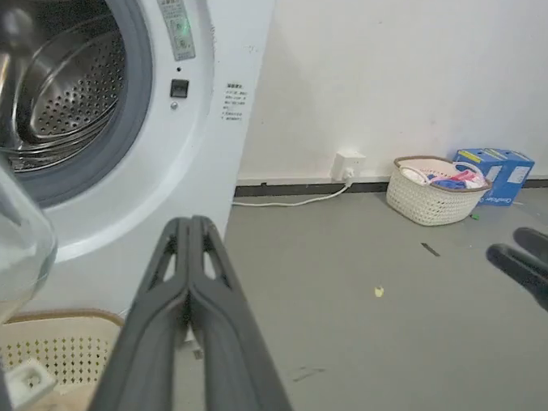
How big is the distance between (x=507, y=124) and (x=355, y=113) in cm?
69.2

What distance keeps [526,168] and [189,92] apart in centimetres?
146.6

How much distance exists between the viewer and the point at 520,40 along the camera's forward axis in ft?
4.66

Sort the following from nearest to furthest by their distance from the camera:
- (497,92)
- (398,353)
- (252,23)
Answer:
(252,23) < (398,353) < (497,92)

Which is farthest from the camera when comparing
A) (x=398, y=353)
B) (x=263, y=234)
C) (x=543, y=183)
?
(x=543, y=183)

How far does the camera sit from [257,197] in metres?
1.30

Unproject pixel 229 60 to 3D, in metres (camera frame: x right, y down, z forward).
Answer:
(-0.052, -0.168, 0.457)

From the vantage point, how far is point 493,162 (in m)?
1.51

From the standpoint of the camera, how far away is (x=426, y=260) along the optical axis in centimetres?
121.1

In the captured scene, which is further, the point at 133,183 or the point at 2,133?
the point at 2,133

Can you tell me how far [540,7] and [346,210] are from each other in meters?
0.89

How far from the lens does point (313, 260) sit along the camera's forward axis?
3.542ft

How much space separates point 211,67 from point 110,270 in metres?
0.31

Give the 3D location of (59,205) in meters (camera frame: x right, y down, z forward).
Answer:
(-0.274, 0.001, 0.469)

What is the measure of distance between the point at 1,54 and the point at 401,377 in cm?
96.9

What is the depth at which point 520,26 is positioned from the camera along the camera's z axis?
1.39m

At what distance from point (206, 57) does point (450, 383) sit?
0.76 m

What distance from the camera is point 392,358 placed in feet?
2.79

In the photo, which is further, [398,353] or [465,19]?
[465,19]

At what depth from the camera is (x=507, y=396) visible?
0.83m

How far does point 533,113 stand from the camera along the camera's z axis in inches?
65.57

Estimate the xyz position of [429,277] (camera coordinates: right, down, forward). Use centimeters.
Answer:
(40.5, 19.2, 114.0)

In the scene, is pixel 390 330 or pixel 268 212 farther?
pixel 268 212
